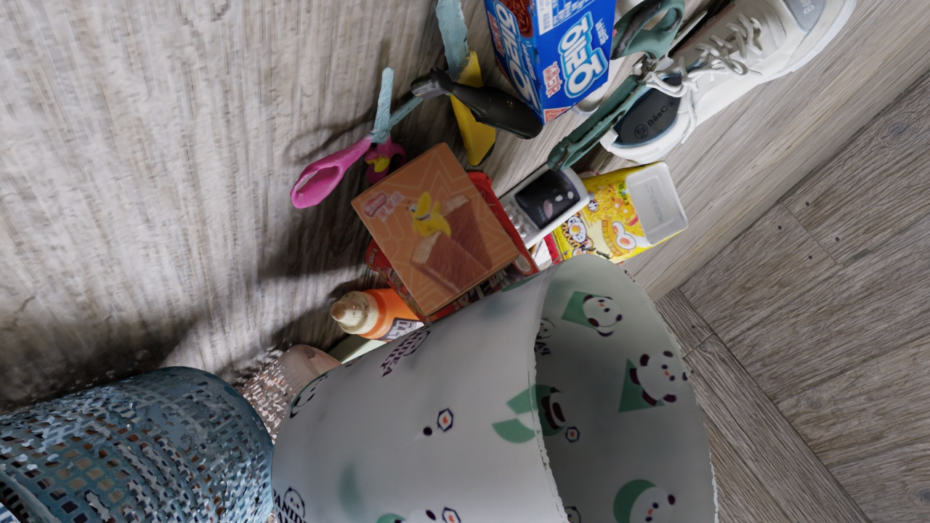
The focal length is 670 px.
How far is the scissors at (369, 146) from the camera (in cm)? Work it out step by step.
Opposite edges: (421, 76), (318, 203)
Physical size across the view ~ 10.2 cm
Apparent size = sqrt((421 - 318)**2 + (203 - 76)**2) = 164 px
Depth = focal length * physical size / apparent size = 670 * 10.2 / 164 = 41.7 cm
